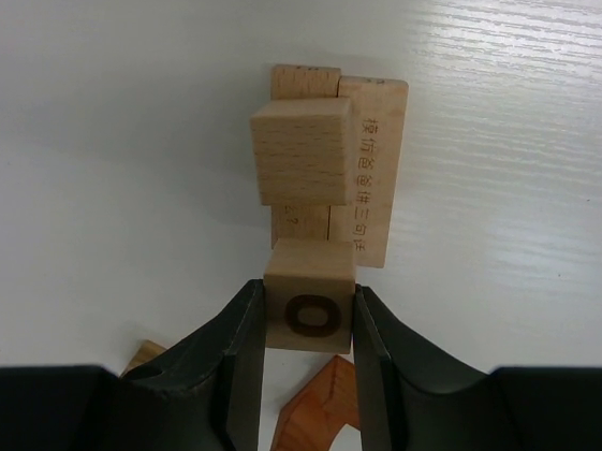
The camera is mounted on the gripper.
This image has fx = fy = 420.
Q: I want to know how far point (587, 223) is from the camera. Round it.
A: 17 centimetres
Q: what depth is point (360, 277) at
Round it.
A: 20 centimetres
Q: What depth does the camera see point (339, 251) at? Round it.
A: 14 centimetres
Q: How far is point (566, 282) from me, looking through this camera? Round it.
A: 18 centimetres
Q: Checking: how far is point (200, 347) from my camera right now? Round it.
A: 9 centimetres
